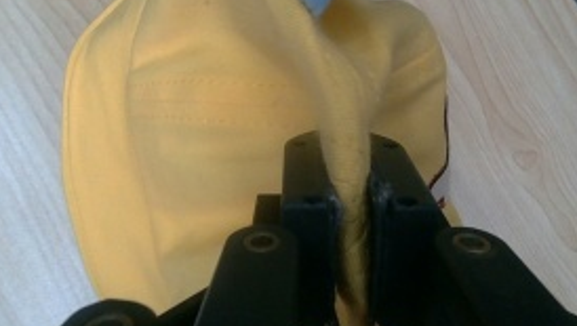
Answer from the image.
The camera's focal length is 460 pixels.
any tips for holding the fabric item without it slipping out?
Pinch a thick fold firmly.
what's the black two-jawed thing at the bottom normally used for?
It's a gripper, used for grasping and holding objects.
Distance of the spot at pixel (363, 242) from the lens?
Roughly 8.9 cm.
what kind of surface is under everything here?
It's a light surface with a wood-grain pattern.
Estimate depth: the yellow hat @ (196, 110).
Roughly 13.9 cm.
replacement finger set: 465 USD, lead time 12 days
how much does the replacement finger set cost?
The replacement finger set costs 465 USD.
